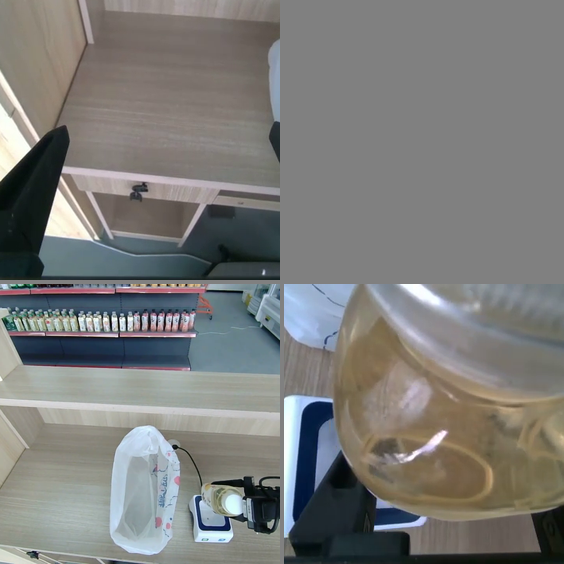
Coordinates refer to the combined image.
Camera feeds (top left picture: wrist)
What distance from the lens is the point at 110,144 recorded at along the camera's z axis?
46.6cm

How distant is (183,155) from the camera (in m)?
0.45

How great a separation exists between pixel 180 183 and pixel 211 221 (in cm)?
73.2

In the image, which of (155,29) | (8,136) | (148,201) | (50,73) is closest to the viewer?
(8,136)

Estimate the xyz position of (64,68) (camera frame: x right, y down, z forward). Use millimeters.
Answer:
(-145, -137, 511)

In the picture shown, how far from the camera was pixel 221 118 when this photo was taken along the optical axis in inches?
19.63

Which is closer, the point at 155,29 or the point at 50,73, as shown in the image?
the point at 50,73

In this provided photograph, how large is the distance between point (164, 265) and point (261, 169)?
2.329 ft

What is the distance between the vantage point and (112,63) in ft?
1.91

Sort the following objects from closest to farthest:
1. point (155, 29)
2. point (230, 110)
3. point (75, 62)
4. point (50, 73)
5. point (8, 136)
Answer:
point (8, 136) → point (50, 73) → point (230, 110) → point (75, 62) → point (155, 29)

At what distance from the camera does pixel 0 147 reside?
1.431ft

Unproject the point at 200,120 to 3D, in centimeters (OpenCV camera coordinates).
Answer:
(11.5, -3.6, 49.7)

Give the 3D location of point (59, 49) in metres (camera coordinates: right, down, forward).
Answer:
(-0.146, -0.164, 0.478)

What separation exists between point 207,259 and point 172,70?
0.78m

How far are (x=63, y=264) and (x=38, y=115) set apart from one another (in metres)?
0.78

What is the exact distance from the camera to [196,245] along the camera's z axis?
1031mm

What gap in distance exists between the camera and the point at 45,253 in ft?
3.36

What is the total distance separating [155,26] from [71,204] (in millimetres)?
496

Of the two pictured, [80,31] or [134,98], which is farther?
[80,31]

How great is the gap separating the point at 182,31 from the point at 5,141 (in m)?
0.48

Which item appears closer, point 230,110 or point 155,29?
point 230,110

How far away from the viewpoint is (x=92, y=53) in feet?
1.97

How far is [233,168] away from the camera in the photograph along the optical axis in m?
0.44
